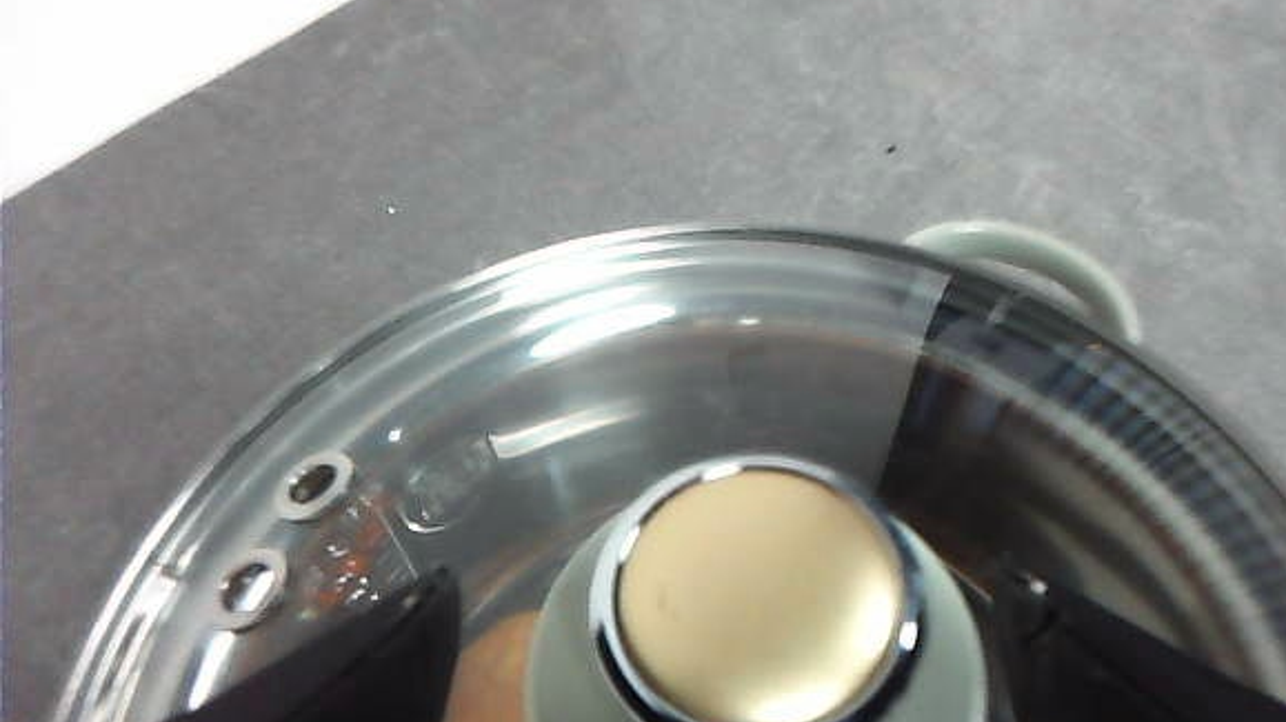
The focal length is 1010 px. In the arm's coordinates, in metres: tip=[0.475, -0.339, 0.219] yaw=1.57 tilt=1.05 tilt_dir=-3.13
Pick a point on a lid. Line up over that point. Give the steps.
Lid: at (476, 436)
Where the gripper would land: (727, 615)
Error right in the image ≈ -0.059 m
Error up in the image ≈ 0.075 m
Image right, in the arm's axes = (cos(yaw), sin(yaw)) = (cos(1.57), sin(1.57)) = (0.001, 1.000)
Image up, in the arm's axes = (-sin(yaw), cos(yaw)) = (-1.000, 0.001)
Move = error right × image right + error up × image up = -0.059 × (0.001, 1.000) + 0.075 × (-1.000, 0.001) = (-0.075, -0.059) m
Goal = tip + move = (0.475, -0.339) + (-0.075, -0.059) = (0.400, -0.398) m
Length of the move = √((-0.075)² + (-0.059)²) = 0.095 m
Lined up to begin with (within 0.02 m)? 0.095 ≥ 0.02, so no
